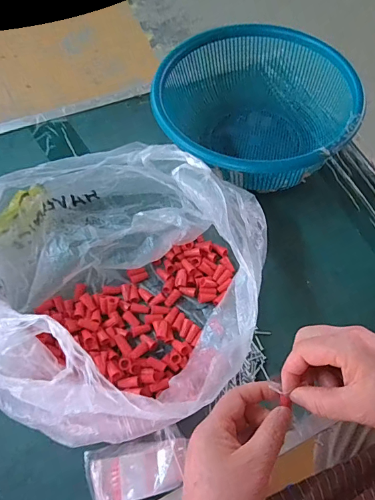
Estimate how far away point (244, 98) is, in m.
0.521
